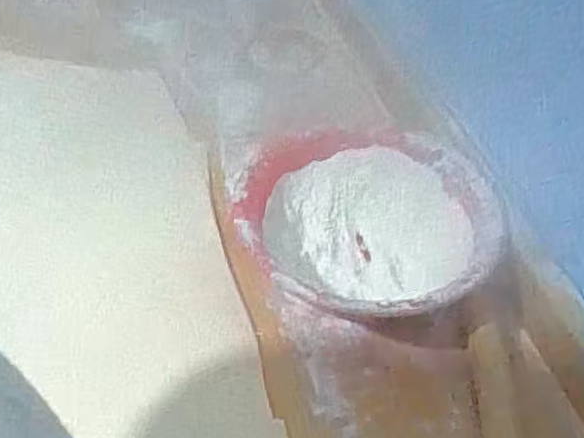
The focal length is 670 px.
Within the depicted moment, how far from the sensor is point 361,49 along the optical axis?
0.574 m

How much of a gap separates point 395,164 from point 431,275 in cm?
11.1

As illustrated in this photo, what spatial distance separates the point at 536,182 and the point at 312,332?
0.211m

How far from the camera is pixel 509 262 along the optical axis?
52.3 cm

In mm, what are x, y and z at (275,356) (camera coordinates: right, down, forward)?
(-13, 106, 513)

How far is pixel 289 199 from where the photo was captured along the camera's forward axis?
1.926 feet

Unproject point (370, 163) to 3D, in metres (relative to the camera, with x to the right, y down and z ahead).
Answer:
(0.071, -0.050, 0.611)

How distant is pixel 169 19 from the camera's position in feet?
1.634

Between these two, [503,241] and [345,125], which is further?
[345,125]

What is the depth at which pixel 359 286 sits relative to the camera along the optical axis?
1.818ft

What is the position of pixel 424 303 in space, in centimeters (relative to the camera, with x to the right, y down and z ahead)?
(9.3, 5.9, 47.7)

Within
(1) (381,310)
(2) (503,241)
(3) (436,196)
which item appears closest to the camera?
(1) (381,310)

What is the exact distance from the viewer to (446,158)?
0.593m

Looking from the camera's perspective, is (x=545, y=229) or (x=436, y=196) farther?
(x=436, y=196)

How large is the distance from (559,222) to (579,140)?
2.85 inches

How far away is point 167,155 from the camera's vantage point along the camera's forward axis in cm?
45.3

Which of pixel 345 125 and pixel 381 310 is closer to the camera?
pixel 381 310

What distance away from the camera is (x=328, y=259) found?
0.575m

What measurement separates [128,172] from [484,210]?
0.288 metres

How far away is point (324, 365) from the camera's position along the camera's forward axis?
51.5cm

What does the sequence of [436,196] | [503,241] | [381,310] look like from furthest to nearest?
[436,196] > [503,241] > [381,310]

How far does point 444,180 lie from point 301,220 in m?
0.128

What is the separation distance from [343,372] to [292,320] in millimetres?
57
